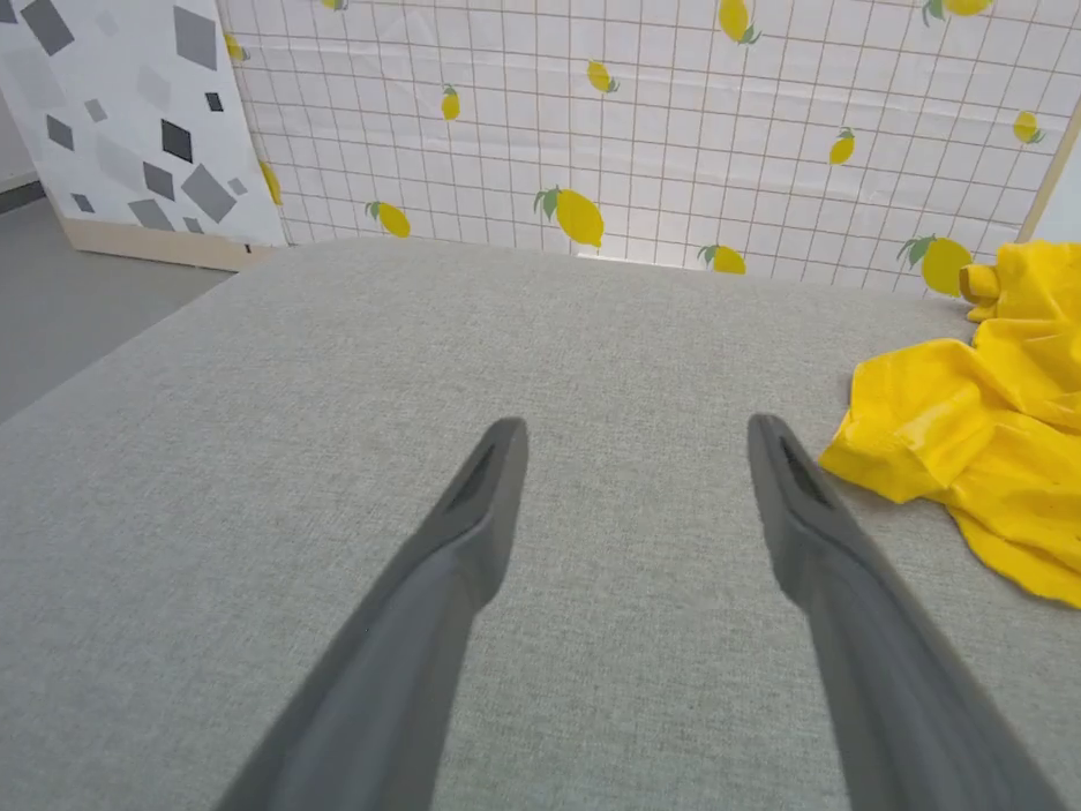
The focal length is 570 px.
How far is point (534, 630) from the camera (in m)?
0.185
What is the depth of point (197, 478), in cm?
23.3
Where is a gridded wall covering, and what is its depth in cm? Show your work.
Pixel: (807, 140)
Endpoints: (257, 146), (1059, 146)
Span in the image = 1059 − 257 = 802 px
Physical span ≈ 123.0 cm
Distance = focal length × physical span / span in the image = 570 × 123.0 / 802 = 87.4 cm
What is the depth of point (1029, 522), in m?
0.217
